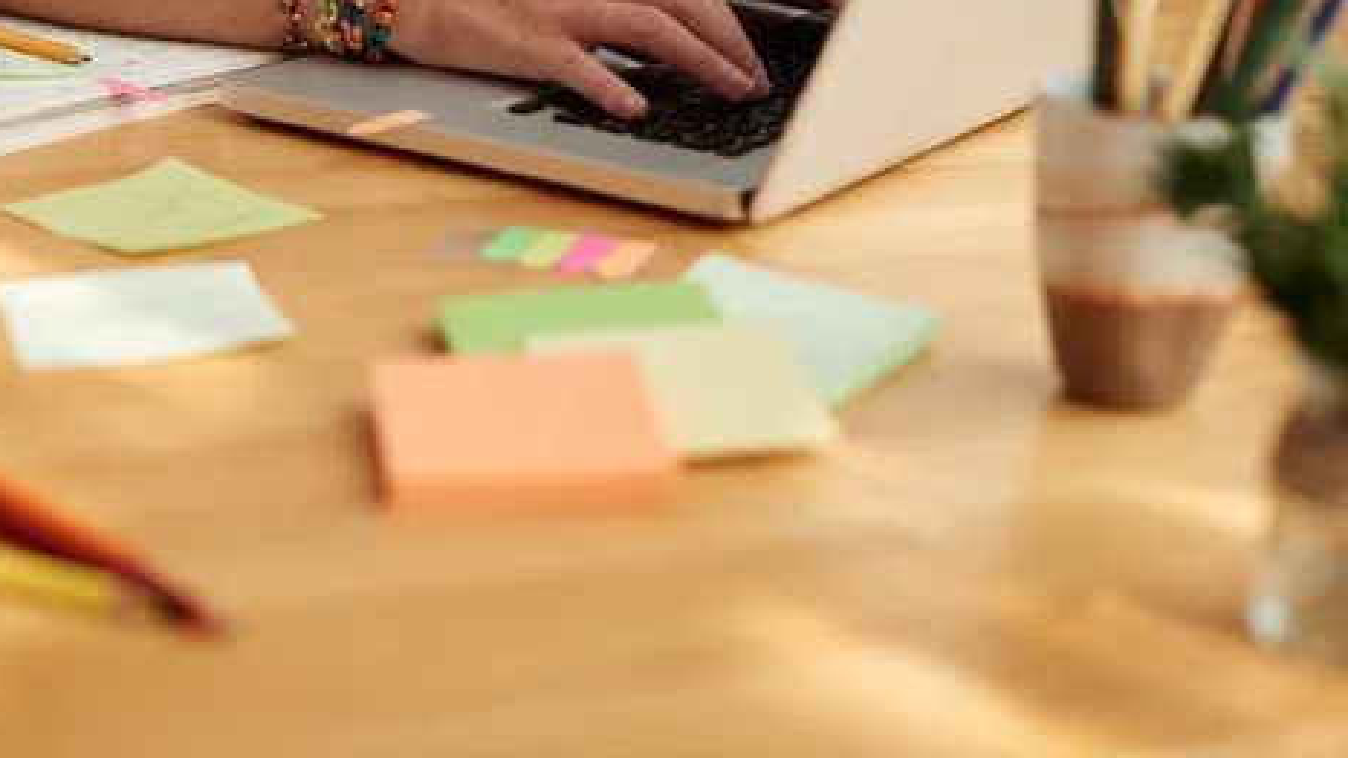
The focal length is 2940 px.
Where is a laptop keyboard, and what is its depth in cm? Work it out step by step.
Position in the image: (701, 105)
Endpoints: (513, 114), (805, 79)
Apparent size = sqrt((805 - 513)^2 + (114 - 79)^2) = 294 px
Actual size: about 11.7 cm
Distance from the camera = focal length * actual size / apparent size = 2940 * 11.7 / 294 = 117.0 cm
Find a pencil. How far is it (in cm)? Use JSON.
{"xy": [13, 504], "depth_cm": 81.3}
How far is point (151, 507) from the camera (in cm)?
83.8
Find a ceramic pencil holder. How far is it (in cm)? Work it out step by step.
Position in the image: (1129, 250)
Endpoints: (1086, 76), (1149, 406)
Apparent size = sqrt((1149 - 1086)^2 + (406 - 76)^2) = 336 px
Actual size: about 10.1 cm
Distance from the camera = focal length * actual size / apparent size = 2940 * 10.1 / 336 = 88.4 cm
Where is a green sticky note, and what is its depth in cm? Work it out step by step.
Position in the image: (160, 212)
Endpoints: (4, 212), (316, 212)
Apparent size = 316 - 4 = 312 px
Actual size: about 11.4 cm
Distance from the camera = focal length * actual size / apparent size = 2940 * 11.4 / 312 = 107.4 cm
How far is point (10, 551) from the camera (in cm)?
81.1
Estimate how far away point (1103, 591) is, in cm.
80.5
